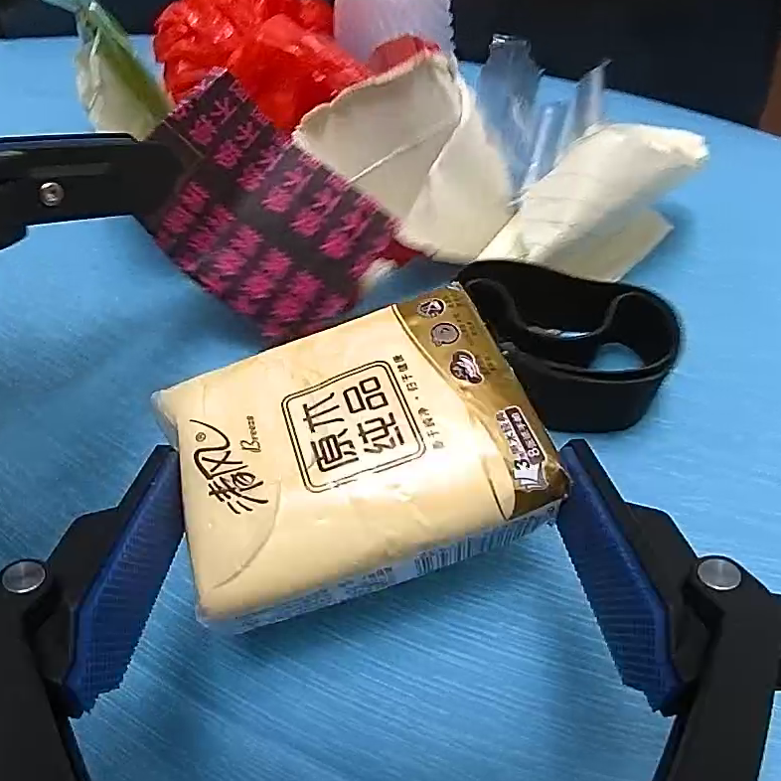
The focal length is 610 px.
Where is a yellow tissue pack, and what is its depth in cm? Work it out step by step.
Position in the image: (361, 456)
Edge pixels: (185, 519), (526, 398)
Size in the image = √((526 − 185)² + (519 − 398)²) = 362 px
Real size ≈ 6.7 cm
Depth = focal length × real size ÷ size in the image = 610 × 6.7 ÷ 362 = 11.3 cm
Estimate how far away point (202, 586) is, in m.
0.10
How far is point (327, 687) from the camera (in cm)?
11.8
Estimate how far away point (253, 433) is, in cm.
11.2
